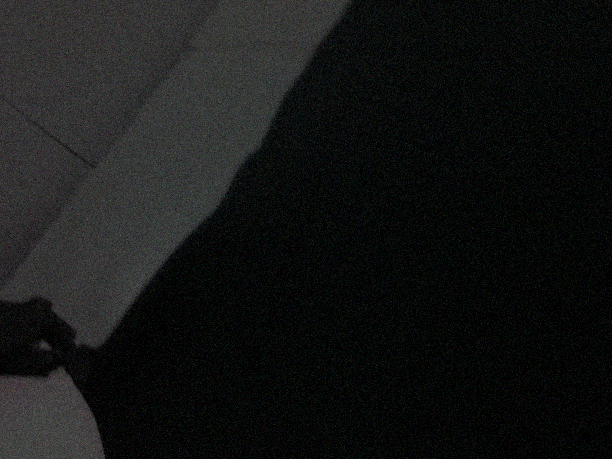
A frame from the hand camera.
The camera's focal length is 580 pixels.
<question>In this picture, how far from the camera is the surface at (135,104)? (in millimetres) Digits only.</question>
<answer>806</answer>
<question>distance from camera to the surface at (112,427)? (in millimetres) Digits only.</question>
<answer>454</answer>
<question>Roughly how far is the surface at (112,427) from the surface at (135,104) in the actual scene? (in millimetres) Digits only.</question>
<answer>490</answer>
